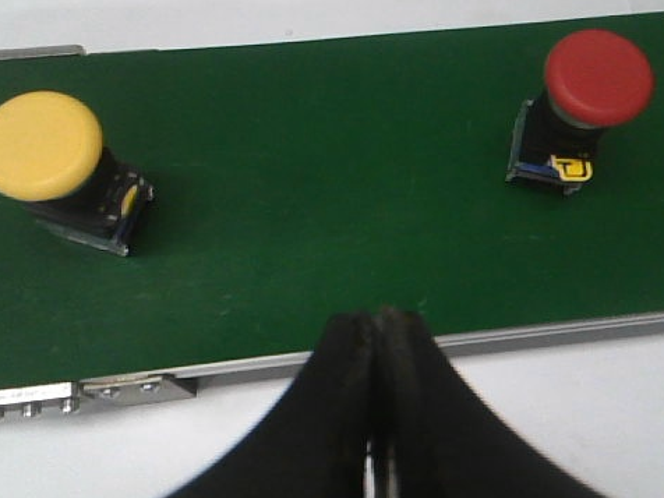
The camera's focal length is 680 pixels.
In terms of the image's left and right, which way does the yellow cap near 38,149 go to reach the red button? right
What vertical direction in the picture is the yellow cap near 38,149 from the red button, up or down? down
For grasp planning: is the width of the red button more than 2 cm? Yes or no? yes
